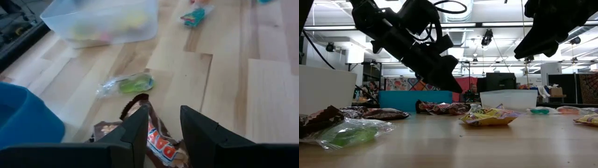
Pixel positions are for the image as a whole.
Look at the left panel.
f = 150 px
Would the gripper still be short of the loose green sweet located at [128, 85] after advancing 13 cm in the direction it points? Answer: Nope.
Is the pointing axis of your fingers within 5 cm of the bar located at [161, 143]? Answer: Yep.
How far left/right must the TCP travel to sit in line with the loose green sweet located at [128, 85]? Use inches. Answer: Left 1.6 in.
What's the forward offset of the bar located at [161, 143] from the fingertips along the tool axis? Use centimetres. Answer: 0.6 cm.
